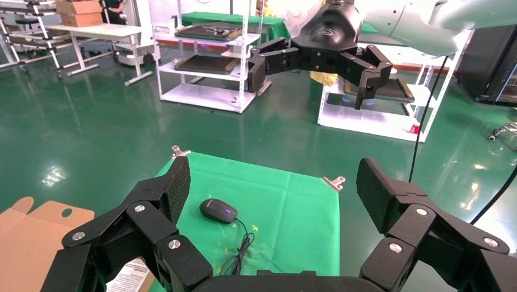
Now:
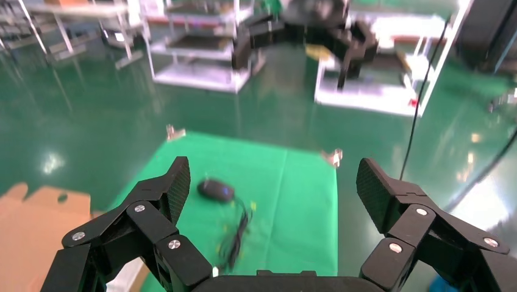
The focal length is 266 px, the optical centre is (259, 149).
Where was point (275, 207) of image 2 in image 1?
[277, 230]
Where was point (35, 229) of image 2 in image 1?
[36, 243]
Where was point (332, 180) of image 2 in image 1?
[334, 205]
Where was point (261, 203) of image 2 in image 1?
[263, 226]
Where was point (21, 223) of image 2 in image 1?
[23, 236]
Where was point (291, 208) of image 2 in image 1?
[293, 232]
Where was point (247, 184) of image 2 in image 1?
[249, 205]
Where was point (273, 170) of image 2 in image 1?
[276, 193]
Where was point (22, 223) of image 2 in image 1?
[25, 236]
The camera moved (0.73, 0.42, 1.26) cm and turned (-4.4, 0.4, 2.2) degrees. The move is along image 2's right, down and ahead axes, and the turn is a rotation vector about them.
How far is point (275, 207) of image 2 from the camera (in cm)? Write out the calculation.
Match in image 1: (277, 230)
Lens distortion: small
With the camera's turn undone = (277, 230) rotated by (4.4, -0.4, -2.2) degrees = (277, 207)
Shift in x = 277 − 275 = 2 px, too small to triangulate
Depth by eye ≈ 67.9 cm
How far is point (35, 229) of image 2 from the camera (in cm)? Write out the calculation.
Match in image 1: (36, 243)
Lens distortion: small
With the camera's turn undone = (36, 243) rotated by (4.4, -0.4, -2.2) degrees = (42, 229)
Shift in x = 42 − 35 = 7 px, too small to triangulate
Depth by eye ≈ 60.5 cm
